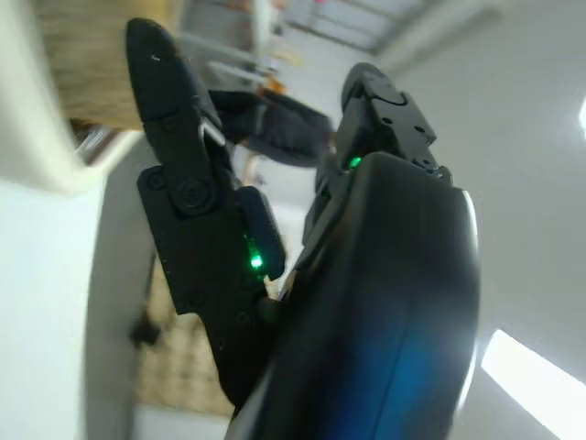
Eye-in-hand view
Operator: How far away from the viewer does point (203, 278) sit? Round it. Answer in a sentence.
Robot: The estimated depth of point (203, 278) from the camera is 7 cm.
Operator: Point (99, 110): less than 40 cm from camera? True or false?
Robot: true
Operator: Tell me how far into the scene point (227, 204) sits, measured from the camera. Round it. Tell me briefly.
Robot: In camera coordinates, point (227, 204) has a depth of 7 cm.
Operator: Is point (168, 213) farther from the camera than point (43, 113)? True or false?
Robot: false
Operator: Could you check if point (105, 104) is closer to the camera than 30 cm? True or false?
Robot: true
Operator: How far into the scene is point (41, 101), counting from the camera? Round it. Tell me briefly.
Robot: The scene depth at point (41, 101) is 14 cm.
